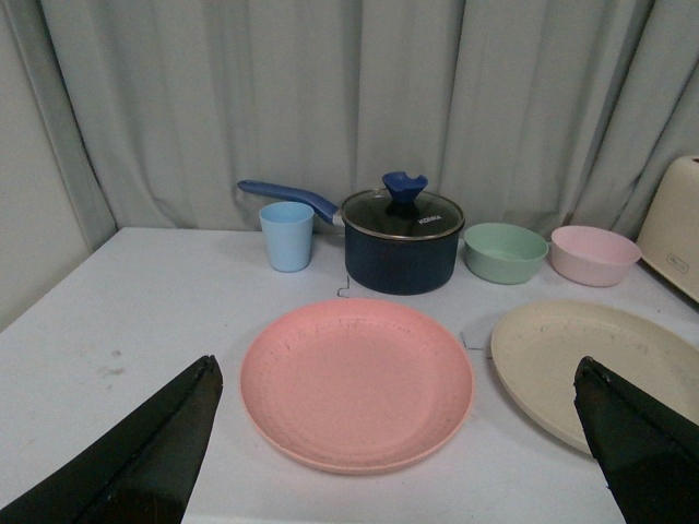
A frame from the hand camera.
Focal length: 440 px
Figure out if the end effector must move up or down in its own image frame to point at the pink plate located at (358, 382). Down
How far must you still advance to be level with the pink plate located at (358, 382)? No need to be exact. About 25 cm
